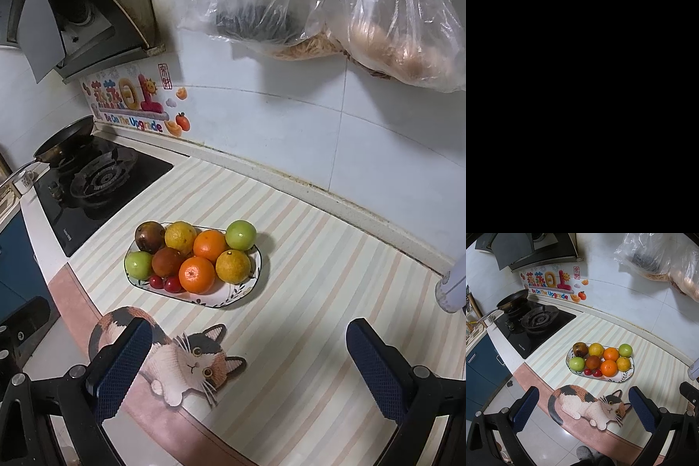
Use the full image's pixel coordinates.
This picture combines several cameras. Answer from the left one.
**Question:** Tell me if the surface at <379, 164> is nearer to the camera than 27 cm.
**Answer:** no

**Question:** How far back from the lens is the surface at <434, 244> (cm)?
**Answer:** About 35.9 cm.

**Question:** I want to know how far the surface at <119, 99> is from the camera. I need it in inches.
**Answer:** Looks like 30.4 in.

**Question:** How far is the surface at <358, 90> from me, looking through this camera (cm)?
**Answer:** About 29.2 cm.

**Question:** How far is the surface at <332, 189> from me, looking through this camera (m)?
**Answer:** About 0.472 m.

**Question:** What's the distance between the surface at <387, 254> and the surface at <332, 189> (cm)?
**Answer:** My estimate is 17.9 cm.

